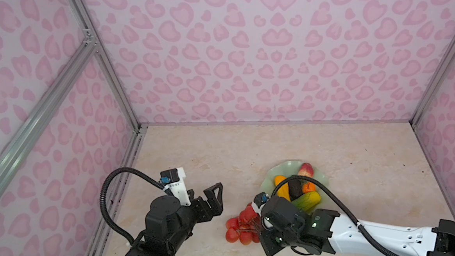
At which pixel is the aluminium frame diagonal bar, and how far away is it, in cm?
(87, 45), 91.4 cm
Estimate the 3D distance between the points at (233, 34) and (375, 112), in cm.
66.8
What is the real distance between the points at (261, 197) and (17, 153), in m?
0.55
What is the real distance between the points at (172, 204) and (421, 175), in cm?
90.4
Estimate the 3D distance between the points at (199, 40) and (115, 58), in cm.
31.3
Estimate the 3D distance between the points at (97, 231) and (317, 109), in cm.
93.3
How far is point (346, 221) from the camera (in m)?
0.57
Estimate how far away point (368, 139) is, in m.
1.19
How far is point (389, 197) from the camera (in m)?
1.01
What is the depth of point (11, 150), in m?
0.64
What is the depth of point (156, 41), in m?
0.99
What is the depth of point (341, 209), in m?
0.59
